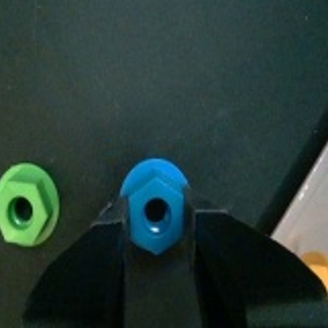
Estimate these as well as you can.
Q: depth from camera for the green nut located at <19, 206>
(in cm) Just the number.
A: 16.3
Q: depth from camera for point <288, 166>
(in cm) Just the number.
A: 18.2
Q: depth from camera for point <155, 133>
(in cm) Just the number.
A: 17.2
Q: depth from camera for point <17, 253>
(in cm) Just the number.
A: 16.8
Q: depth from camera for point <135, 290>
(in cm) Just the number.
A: 17.5
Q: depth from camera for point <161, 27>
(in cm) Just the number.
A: 16.8
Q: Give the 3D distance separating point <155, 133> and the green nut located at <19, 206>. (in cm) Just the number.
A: 7.8
